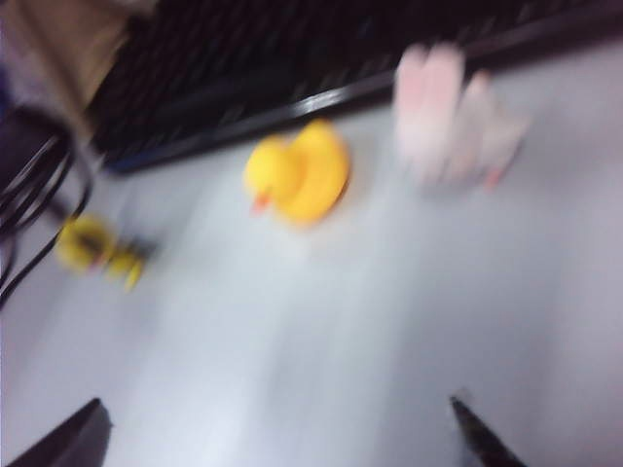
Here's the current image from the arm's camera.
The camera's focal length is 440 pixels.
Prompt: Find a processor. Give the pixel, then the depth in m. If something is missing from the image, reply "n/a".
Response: n/a

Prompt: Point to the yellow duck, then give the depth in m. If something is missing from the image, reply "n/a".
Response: (297, 174), 0.208 metres

